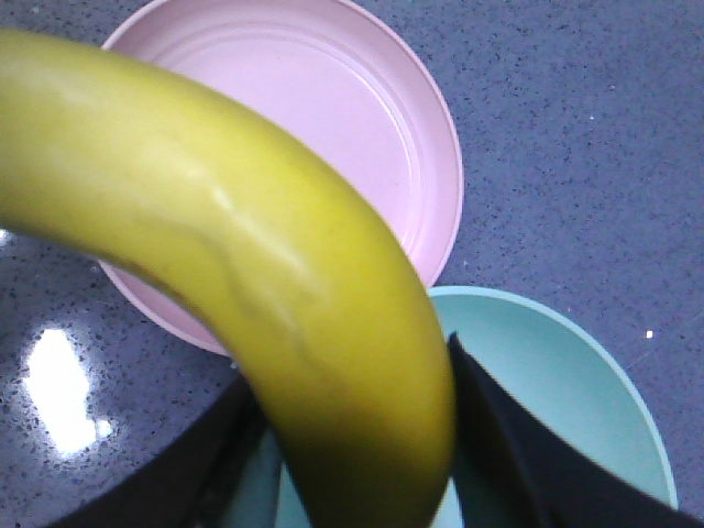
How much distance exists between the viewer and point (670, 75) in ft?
1.35

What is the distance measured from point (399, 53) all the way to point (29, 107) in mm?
253

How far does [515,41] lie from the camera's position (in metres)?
0.37

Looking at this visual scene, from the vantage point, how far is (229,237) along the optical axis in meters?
0.08

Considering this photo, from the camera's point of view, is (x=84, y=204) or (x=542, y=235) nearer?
(x=84, y=204)

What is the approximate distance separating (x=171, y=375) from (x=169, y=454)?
197 millimetres

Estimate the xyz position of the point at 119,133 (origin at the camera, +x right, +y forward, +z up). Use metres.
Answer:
(-0.034, 0.082, 0.018)

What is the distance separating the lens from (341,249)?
0.284 feet

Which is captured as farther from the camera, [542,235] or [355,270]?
[542,235]

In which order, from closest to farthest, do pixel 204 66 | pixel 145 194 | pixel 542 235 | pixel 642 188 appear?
1. pixel 145 194
2. pixel 204 66
3. pixel 542 235
4. pixel 642 188

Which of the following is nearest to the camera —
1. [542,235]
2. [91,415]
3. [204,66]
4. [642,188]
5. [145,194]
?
[145,194]

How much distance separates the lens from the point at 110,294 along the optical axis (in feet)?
0.85

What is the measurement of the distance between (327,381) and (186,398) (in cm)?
20.1

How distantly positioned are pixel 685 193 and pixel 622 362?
5.52 inches

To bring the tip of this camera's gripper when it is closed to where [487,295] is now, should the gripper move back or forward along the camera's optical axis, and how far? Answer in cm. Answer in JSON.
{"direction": "forward", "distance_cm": 10.1}

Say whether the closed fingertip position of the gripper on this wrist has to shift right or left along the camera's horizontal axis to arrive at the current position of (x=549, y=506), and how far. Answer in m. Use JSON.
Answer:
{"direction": "right", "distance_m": 0.020}

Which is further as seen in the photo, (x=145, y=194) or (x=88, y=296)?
(x=88, y=296)

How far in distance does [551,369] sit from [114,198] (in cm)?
22.4

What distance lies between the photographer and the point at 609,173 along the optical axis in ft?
1.24

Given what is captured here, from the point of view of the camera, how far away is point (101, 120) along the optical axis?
0.270ft

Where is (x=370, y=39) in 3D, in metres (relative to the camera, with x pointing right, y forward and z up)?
(0.012, 0.306, 0.119)

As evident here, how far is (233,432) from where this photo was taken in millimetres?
84

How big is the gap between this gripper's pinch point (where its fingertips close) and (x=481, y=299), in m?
0.12

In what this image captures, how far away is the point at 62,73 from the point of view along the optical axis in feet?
0.28

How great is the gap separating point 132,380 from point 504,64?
0.967 ft

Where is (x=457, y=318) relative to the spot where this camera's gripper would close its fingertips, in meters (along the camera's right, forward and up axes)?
(0.045, 0.122, 0.002)

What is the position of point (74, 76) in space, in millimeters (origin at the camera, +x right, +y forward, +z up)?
(-42, 84, 27)
